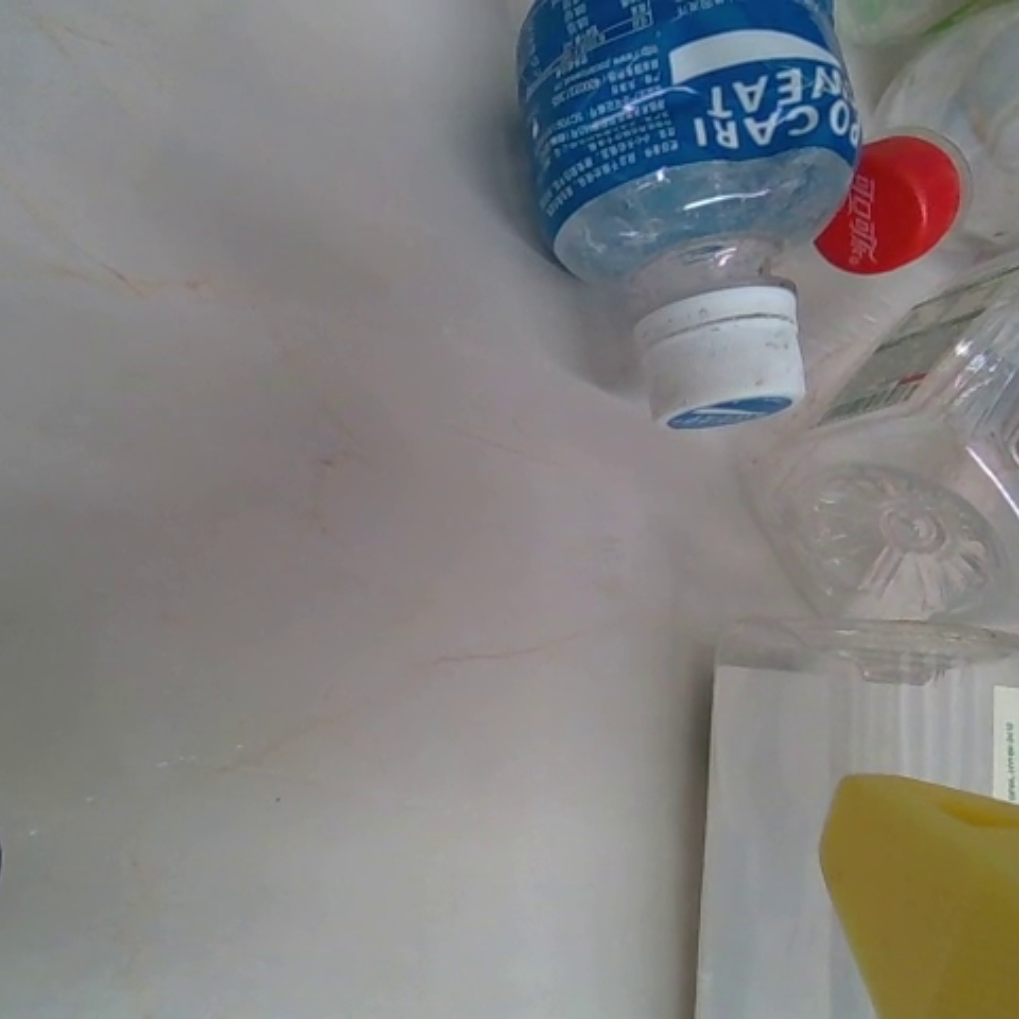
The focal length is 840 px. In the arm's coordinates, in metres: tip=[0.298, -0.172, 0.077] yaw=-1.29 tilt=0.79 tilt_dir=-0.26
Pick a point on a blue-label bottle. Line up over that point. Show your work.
Blue-label bottle: pixel (688, 128)
Where the gripper would land: (248, 770)
Error right in the picture ≈ 0.067 m
Error up in the picture ≈ 0.116 m
Picture right, in the arm's axes = (cos(yaw), sin(yaw)) = (cos(-1.29), sin(-1.29)) = (0.277, -0.961)
Picture up, in the arm's axes = (-sin(yaw), cos(yaw)) = (0.961, 0.277)
Move = error right × picture right + error up × picture up = 0.067 × (0.277, -0.961) + 0.116 × (0.961, 0.277) = (0.130, -0.032) m
Target = tip + move = (0.298, -0.172) + (0.130, -0.032) = (0.428, -0.204) m
Length of the move = √(0.130² + (-0.032)²) = 0.134 m
Lined up to begin with (within 0.02 m)? 0.134 ≥ 0.02, so no
